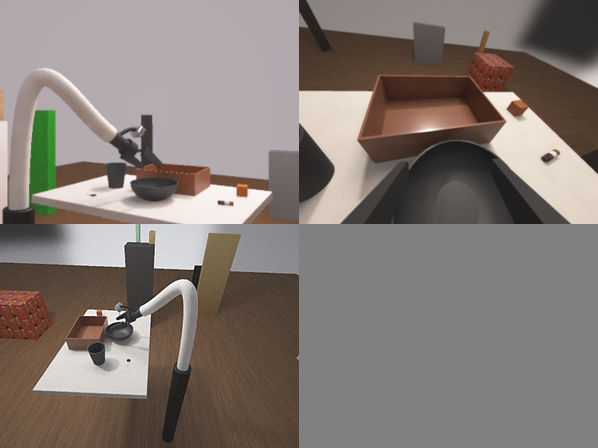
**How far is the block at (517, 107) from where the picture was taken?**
13.4 inches

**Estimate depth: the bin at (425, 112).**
12.1 inches

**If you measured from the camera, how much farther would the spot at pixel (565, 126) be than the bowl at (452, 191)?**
55.9 inches

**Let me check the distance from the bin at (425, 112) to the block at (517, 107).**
10.9 inches

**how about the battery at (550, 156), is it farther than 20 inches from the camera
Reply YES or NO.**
NO

